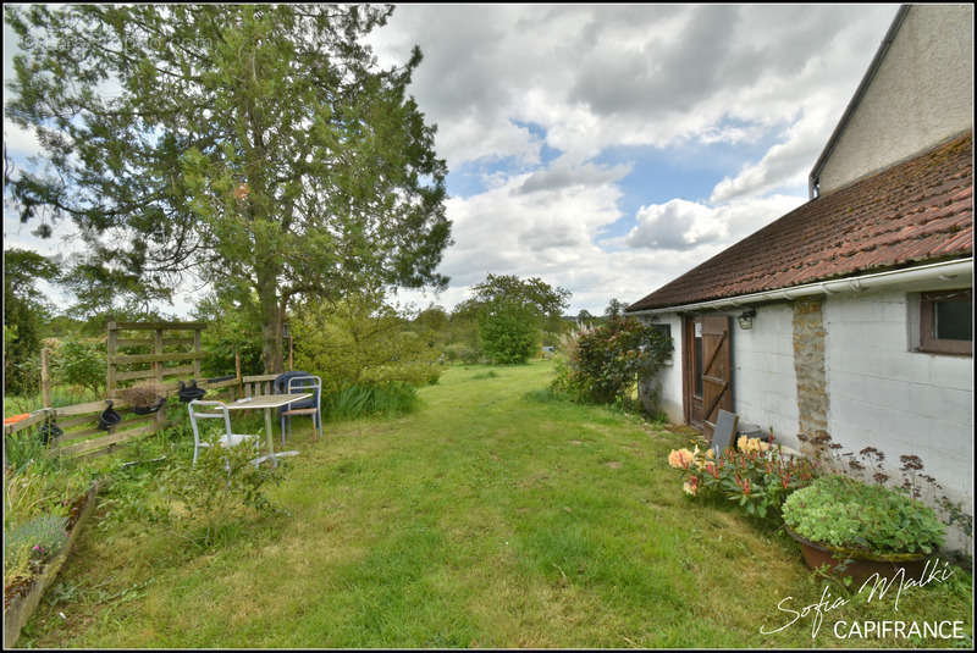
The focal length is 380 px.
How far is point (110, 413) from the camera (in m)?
4.691
